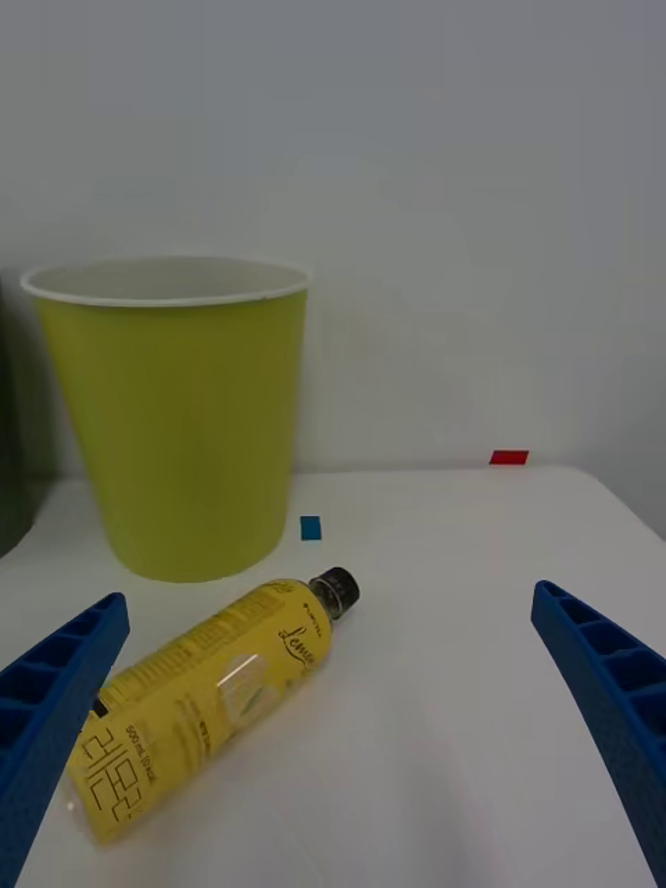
[request] Determine the physical width of the yellow bottle.
[reply] 6.1 cm.
[request] From end to end, how long is the yellow bottle?
[reply] 20.2 cm.
[request] distance camera the yellow bottle
[reply] 26.1 cm.
